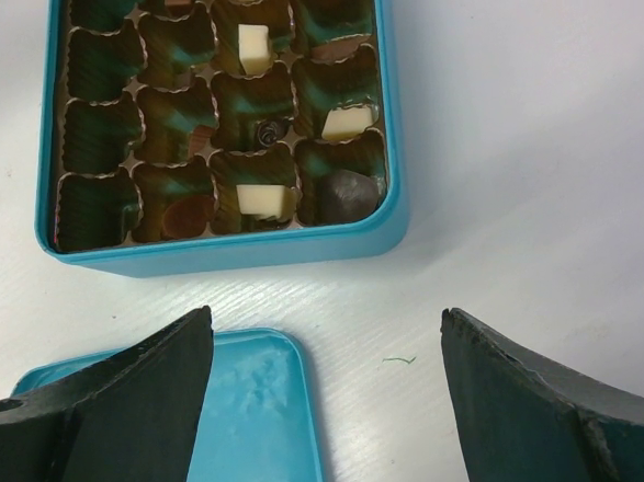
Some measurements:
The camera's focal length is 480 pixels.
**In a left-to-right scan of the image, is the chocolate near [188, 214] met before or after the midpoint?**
before

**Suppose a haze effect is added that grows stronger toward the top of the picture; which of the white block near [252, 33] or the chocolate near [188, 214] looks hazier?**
the white block

